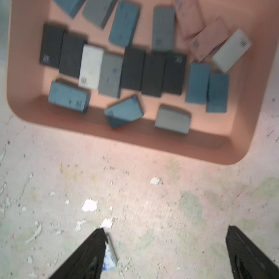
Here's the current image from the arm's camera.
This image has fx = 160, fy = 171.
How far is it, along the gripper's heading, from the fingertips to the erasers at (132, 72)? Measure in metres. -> 0.146 metres
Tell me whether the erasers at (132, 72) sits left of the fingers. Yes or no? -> yes
